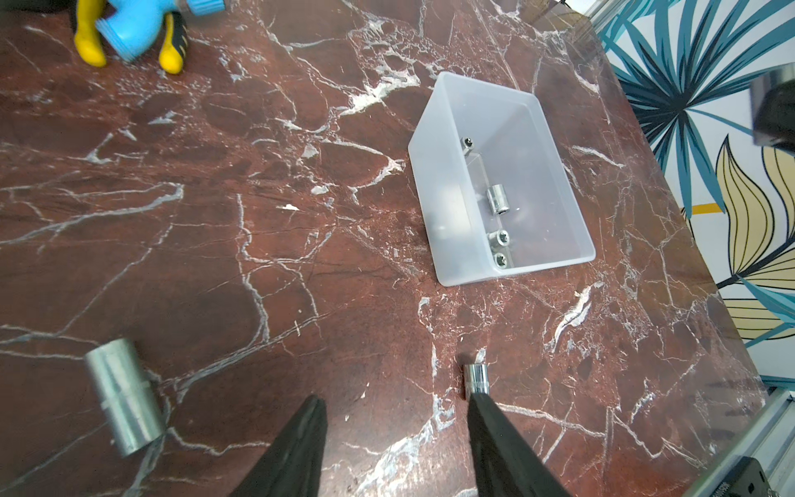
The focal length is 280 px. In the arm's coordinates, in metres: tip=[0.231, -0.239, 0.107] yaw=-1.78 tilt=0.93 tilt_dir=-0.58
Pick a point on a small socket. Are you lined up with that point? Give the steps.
Small socket: at (475, 378)
Where the gripper would land if lowered vertically: (328, 386)
Gap right in the picture: about 0.104 m
Gap up in the picture: about 0.004 m
Picture right, in the arm's axes = (cos(yaw), sin(yaw)) = (cos(-1.78), sin(-1.78)) = (-0.208, -0.978)
Picture up, in the arm's axes = (-sin(yaw), cos(yaw)) = (0.978, -0.208)
Move = gap right * picture right + gap up * picture up = 0.104 * (-0.208, -0.978) + 0.004 * (0.978, -0.208) = (-0.018, -0.103) m
New position = tip + move = (0.231, -0.239) + (-0.018, -0.103) = (0.213, -0.342) m
Length of the move = sqrt((-0.018)^2 + (-0.103)^2) = 0.105 m
Lined up (within 0.02 m)? 0.105 >= 0.02, so no
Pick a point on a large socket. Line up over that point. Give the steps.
Large socket: at (122, 396)
Where the gripper would land if lowered vertically: (328, 386)
Gap right in the picture: about -0.097 m
Gap up in the picture: about 0.000 m
Picture right, in the arm's axes = (cos(yaw), sin(yaw)) = (cos(-1.78), sin(-1.78)) = (-0.208, -0.978)
Picture up, in the arm's axes = (-sin(yaw), cos(yaw)) = (0.978, -0.208)
Move = gap right * picture right + gap up * picture up = -0.097 * (-0.208, -0.978) + 0.000 * (0.978, -0.208) = (0.020, 0.095) m
New position = tip + move = (0.231, -0.239) + (0.020, 0.095) = (0.251, -0.144) m
Length of the move = sqrt(0.020^2 + 0.095^2) = 0.097 m
Lined up to begin with (within 0.02 m)? 0.097 >= 0.02, so no
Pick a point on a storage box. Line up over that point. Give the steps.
Storage box: at (434, 184)
Where the gripper would land if lowered vertically: (328, 386)
Gap right in the picture: about 0.064 m
Gap up in the picture: about 0.137 m
Picture right, in the arm's axes = (cos(yaw), sin(yaw)) = (cos(-1.78), sin(-1.78)) = (-0.208, -0.978)
Picture up, in the arm's axes = (-sin(yaw), cos(yaw)) = (0.978, -0.208)
Move = gap right * picture right + gap up * picture up = 0.064 * (-0.208, -0.978) + 0.137 * (0.978, -0.208) = (0.121, -0.091) m
New position = tip + move = (0.231, -0.239) + (0.121, -0.091) = (0.352, -0.330) m
Length of the move = sqrt(0.121^2 + (-0.091)^2) = 0.151 m
Lined up to begin with (within 0.02 m)? 0.151 >= 0.02, so no
